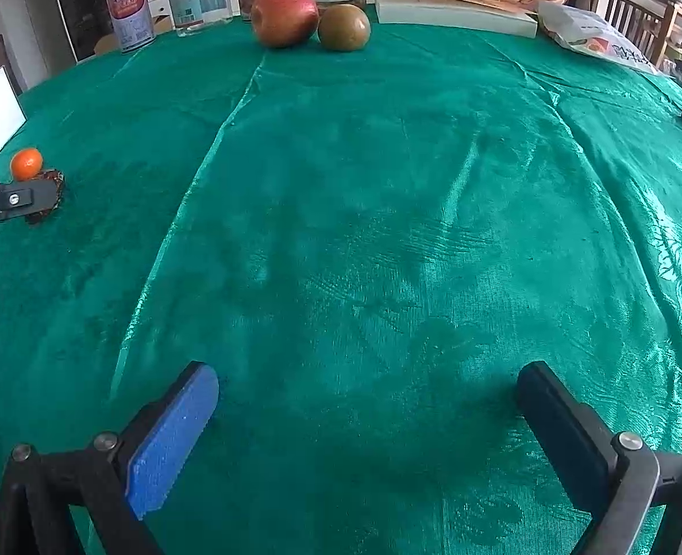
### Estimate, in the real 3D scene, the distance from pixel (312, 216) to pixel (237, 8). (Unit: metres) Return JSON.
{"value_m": 0.48}

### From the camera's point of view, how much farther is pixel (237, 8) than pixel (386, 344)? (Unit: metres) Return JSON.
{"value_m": 0.29}

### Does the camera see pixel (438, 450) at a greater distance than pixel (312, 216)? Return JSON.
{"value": false}

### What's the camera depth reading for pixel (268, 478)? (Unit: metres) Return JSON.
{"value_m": 0.10}

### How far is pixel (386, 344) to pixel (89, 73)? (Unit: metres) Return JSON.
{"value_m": 0.58}

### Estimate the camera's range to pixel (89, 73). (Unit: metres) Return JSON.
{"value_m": 0.37}

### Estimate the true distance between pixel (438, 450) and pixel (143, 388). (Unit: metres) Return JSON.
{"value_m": 0.11}

